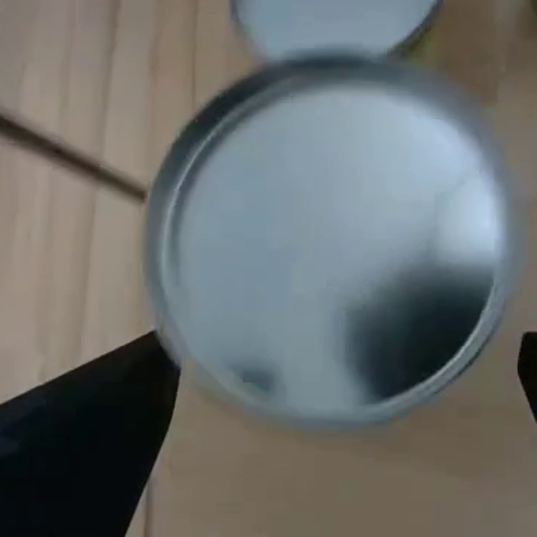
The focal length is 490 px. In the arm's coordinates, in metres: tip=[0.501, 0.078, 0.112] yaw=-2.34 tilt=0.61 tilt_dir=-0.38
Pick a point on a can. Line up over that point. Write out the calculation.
Can: pixel (330, 239)
Going straight down, the gripper lands at: (363, 357)
Gap right in the picture: about 0.002 m
Gap up in the picture: about 0.017 m
Picture right, in the arm's axes = (cos(yaw), sin(yaw)) = (cos(-2.34), sin(-2.34)) = (-0.696, -0.718)
Picture up, in the arm's axes = (-sin(yaw), cos(yaw)) = (0.718, -0.696)
Move = gap right * picture right + gap up * picture up = 0.002 * (-0.696, -0.718) + 0.017 * (0.718, -0.696) = (0.011, -0.013) m
New position = tip + move = (0.501, 0.078) + (0.011, -0.013) = (0.512, 0.065) m
Length of the move = sqrt(0.011^2 + (-0.013)^2) = 0.017 m
Lined up before the move (within 0.02 m)? 0.017 < 0.02, so yes
